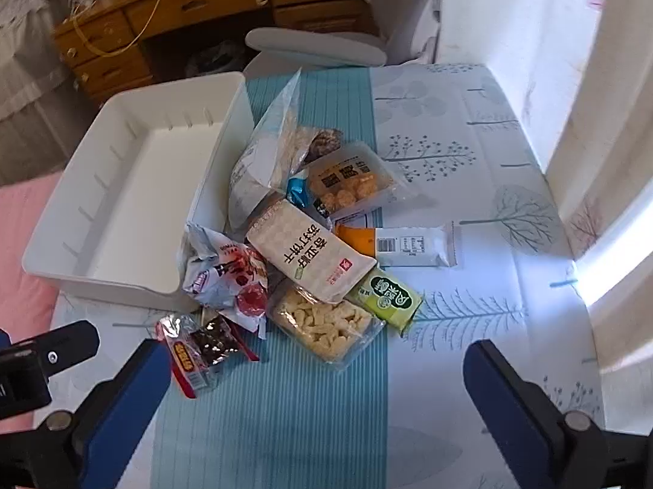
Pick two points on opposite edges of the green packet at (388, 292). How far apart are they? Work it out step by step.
Physical size: about 3.9 cm
Endpoints: (375, 314), (397, 280)
Size in the image = sqrt((397 - 375)^2 + (314 - 280)^2) = 40 px
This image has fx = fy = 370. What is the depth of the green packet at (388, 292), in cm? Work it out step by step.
Distance from the camera = focal length * physical size / size in the image = 370 * 3.9 / 40 = 36.1 cm
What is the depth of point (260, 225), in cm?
35.9
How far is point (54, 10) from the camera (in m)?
0.967
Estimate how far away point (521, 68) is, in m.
0.436
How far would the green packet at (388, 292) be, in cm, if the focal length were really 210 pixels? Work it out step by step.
Distance from the camera = focal length * physical size / size in the image = 210 * 3.9 / 40 = 20.5 cm
